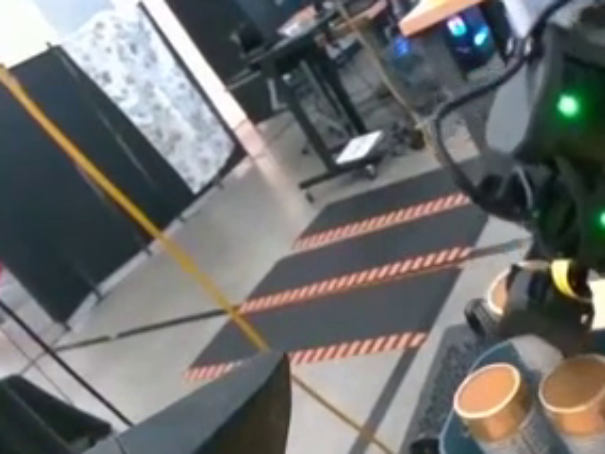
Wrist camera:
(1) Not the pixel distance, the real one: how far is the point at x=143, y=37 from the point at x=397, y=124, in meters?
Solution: I'd say 2.19 m.
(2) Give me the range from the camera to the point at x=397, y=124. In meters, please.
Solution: 4.33 m or so.
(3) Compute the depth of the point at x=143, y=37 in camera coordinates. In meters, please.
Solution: I'd say 5.44 m.
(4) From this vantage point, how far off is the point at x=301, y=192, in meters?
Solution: About 4.73 m.
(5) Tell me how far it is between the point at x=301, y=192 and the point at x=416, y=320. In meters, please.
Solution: Looks like 2.31 m.
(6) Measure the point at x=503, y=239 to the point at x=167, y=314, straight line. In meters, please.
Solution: Looks like 2.26 m.
